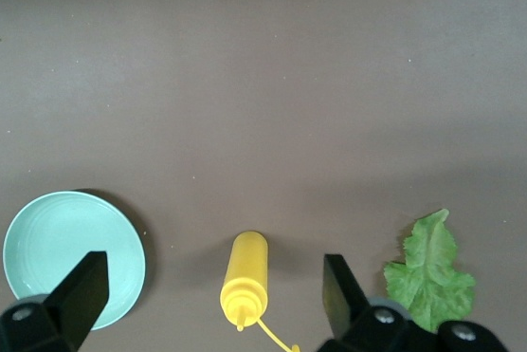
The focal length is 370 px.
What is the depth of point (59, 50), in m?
0.490
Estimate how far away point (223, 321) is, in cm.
51.5
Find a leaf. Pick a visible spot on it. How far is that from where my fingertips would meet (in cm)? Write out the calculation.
Where the fingertips would meet: at (219, 262), depth ≈ 16.4 cm
Leaf: at (437, 293), depth ≈ 47.8 cm
Ahead = object depth - fingertip depth = 47.8 - 16.4 = 31.4 cm
Right of the fingertips ≈ 26.6 cm
Down from the fingertips ≈ 15.7 cm
Total distance = √(ahead² + right² + down²) = √(31.4² + 26.6² + 15.7²) = 44.0 cm
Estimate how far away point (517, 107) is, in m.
0.461
